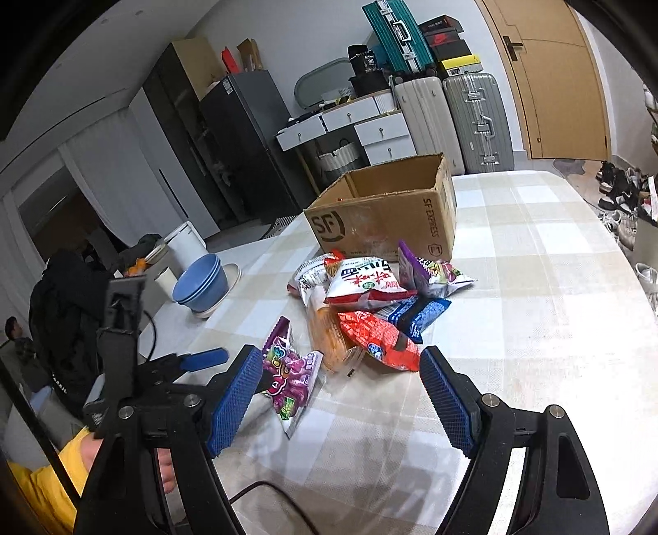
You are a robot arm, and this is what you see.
* **the spot at (221,277) camera range:** 66 centimetres.
* **estimated 3D distance, the spot at (221,277) to the spot at (451,133):** 160 centimetres.
* **the spot at (217,209) camera distance:** 284 centimetres.
* **3D dist the spot at (155,436) to the spot at (276,208):** 255 centimetres.
* **the spot at (155,436) depth:** 6 centimetres.
* **viewer distance to the spot at (451,133):** 134 centimetres.
